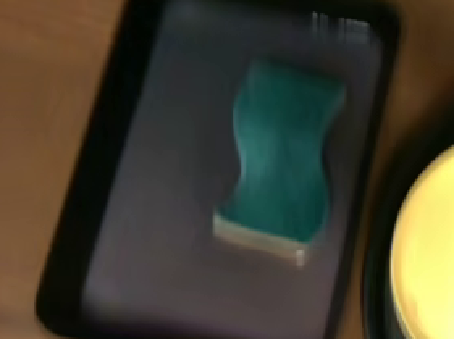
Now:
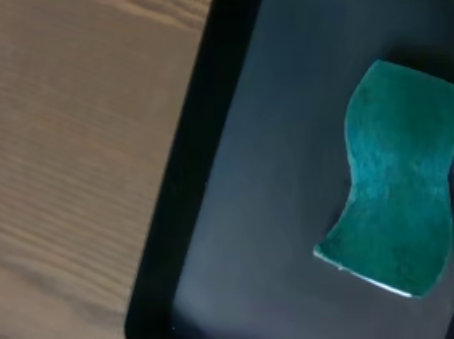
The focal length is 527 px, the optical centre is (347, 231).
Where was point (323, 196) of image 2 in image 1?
[219, 182]
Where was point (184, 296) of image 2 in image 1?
[95, 280]
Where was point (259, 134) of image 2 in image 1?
[159, 137]
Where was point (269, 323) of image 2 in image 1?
[176, 300]
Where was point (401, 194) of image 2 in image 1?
[283, 165]
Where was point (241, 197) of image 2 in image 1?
[145, 191]
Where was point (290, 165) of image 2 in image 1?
[188, 160]
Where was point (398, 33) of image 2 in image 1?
[270, 51]
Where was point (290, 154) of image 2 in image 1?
[187, 151]
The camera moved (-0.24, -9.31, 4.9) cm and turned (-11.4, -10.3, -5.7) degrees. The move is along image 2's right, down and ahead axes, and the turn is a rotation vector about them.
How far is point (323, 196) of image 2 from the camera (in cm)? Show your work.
Match in image 1: (219, 182)
Lens distortion: small
Without the rotation = (219, 182) rotated by (11.4, 10.3, 5.7) degrees = (324, 67)
Parallax in y = 67 − 196 = -129 px
Pixels from centre = 67 − 231 = -164 px
Depth = (focal length × move down − pixels from centre × move ahead) / parallax = (527 × (-9.31) − (-164) × 4.9) / (-129) = (-4906.37 − (-803.6)) / (-129) = -4102.77 / (-129) = 31.8 cm
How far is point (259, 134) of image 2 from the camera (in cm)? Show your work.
Match in image 1: (159, 137)
Lens distortion: small
Without the rotation = (159, 137) rotated by (11.4, 10.3, 5.7) degrees = (268, 16)
Parallax in y = 16 − 134 = -118 px
Pixels from centre = 16 − 231 = -215 px
Depth = (focal length × move down − pixels from centre × move ahead) / parallax = (527 × (-9.31) − (-215) × 4.9) / (-118) = (-4906.37 − (-1053.5)) / (-118) = -3852.87 / (-118) = 32.7 cm
